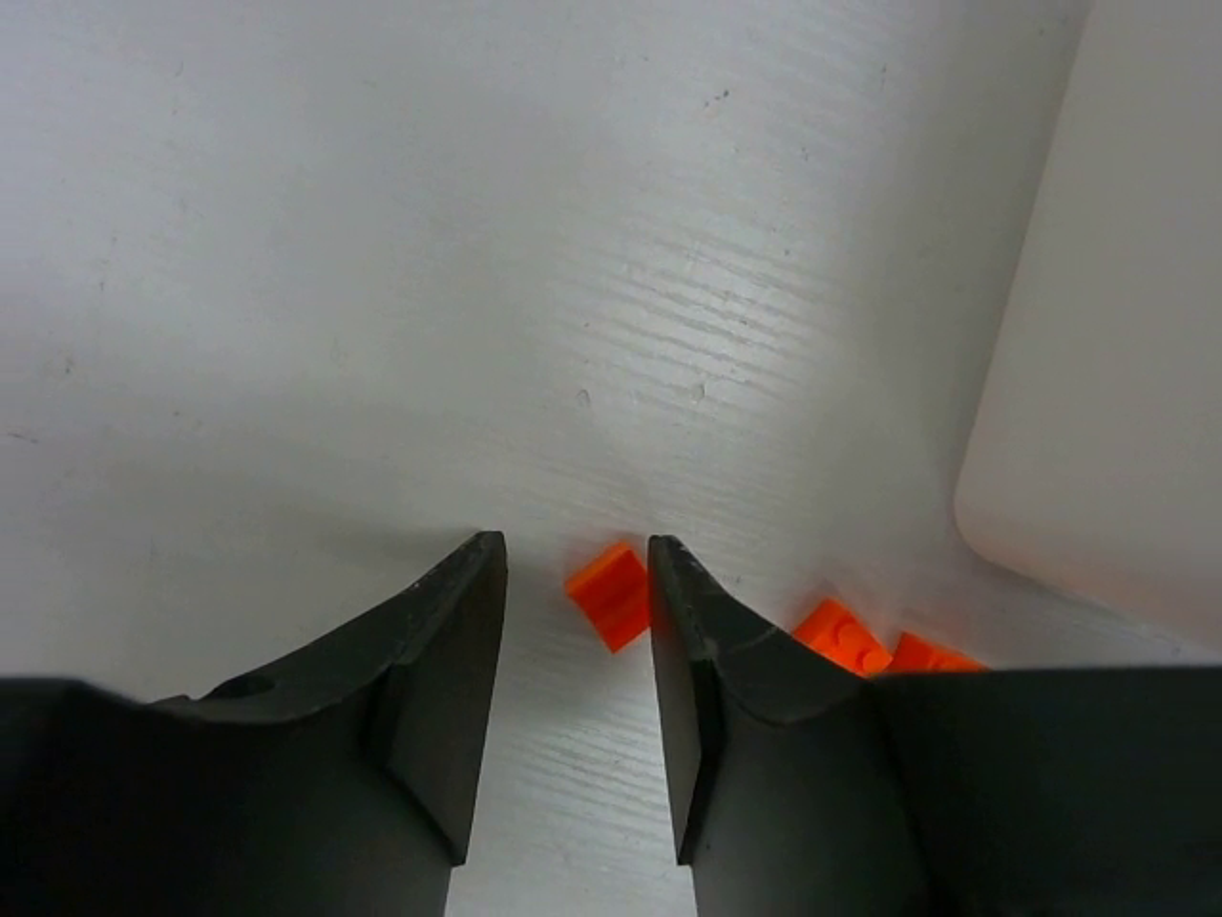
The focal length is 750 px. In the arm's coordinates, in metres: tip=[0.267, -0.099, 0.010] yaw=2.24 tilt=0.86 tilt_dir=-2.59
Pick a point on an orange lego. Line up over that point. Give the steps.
Orange lego: pixel (608, 591)
Going straight down, the gripper lands at: (583, 547)
Gap right in the image ≈ 0.005 m
Gap up in the image ≈ -0.009 m
Image right, in the arm's axes = (cos(yaw), sin(yaw)) = (cos(2.24), sin(2.24)) = (-0.620, 0.784)
Image up, in the arm's axes = (-sin(yaw), cos(yaw)) = (-0.784, -0.620)
Move = gap right × image right + gap up × image up = 0.005 × (-0.620, 0.784) + (-0.009) × (-0.784, -0.620) = (0.004, 0.009) m
Goal = tip + move = (0.267, -0.099) + (0.004, 0.009) = (0.271, -0.090) m
Length of the move = √(0.004² + 0.009²) = 0.010 m
Lined up before the move (within 0.02 m)? 0.010 < 0.02, so yes
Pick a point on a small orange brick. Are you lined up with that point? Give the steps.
Small orange brick: pixel (919, 654)
Going straight down, the gripper lands at: (583, 547)
Gap right in the image ≈ 0.071 m
Gap up in the image ≈ -0.024 m
Image right, in the arm's axes = (cos(yaw), sin(yaw)) = (cos(2.24), sin(2.24)) = (-0.620, 0.784)
Image up, in the arm's axes = (-sin(yaw), cos(yaw)) = (-0.784, -0.620)
Move = gap right × image right + gap up × image up = 0.071 × (-0.620, 0.784) + (-0.024) × (-0.784, -0.620) = (-0.025, 0.071) m
Goal = tip + move = (0.267, -0.099) + (-0.025, 0.071) = (0.242, -0.028) m
Length of the move = √((-0.025)² + 0.071²) = 0.075 m
Lined up (within 0.02 m)? 0.075 ≥ 0.02, so no
